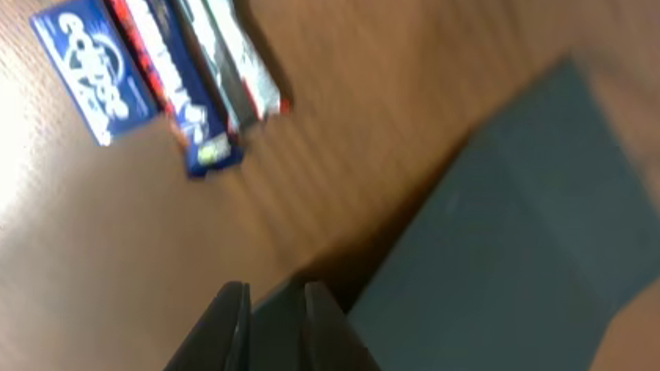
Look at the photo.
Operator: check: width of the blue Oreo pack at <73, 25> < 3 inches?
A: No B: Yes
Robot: B
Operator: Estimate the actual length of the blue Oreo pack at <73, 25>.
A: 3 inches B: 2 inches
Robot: A
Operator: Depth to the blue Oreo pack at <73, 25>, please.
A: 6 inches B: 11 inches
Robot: B
